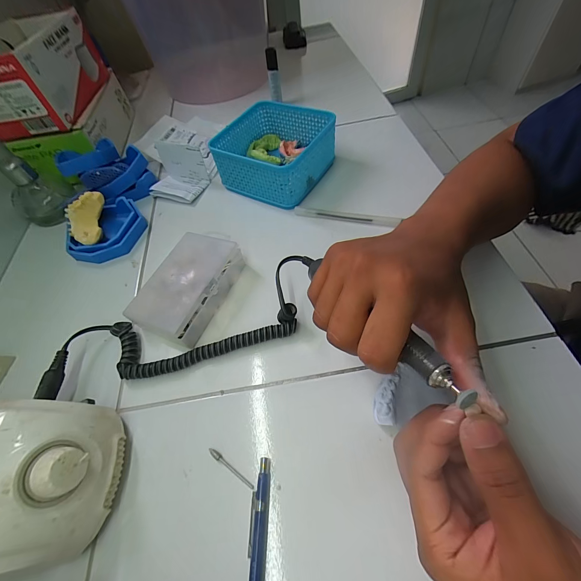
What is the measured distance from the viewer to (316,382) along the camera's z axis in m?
0.26

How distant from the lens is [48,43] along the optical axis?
367 millimetres

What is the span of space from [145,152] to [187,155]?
95mm

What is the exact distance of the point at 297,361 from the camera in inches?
10.53

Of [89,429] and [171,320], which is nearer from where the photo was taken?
[89,429]

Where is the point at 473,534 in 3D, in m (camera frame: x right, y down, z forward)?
(0.090, 0.120, 0.142)

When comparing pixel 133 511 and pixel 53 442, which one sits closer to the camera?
pixel 53 442

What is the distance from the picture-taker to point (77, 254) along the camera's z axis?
1.159 feet

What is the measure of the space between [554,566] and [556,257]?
0.60 meters

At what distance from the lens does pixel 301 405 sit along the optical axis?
247 millimetres

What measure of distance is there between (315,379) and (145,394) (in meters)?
0.16

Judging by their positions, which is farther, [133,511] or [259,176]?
[259,176]

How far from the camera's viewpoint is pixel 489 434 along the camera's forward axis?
13.5cm

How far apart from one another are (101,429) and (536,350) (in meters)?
0.36

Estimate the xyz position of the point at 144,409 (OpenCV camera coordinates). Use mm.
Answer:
(-131, 107, 258)

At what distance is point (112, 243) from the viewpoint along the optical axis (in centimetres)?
35.3

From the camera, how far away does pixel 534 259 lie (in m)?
0.55

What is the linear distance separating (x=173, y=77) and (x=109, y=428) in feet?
2.62

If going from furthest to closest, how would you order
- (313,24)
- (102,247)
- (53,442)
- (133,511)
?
(313,24) > (102,247) > (133,511) > (53,442)

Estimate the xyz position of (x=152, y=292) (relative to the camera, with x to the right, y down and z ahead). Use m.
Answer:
(-0.140, 0.002, 0.292)

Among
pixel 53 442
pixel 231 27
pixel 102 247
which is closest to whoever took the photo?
pixel 53 442

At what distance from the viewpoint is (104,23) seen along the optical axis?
0.62m

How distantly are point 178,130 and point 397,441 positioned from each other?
0.52 metres
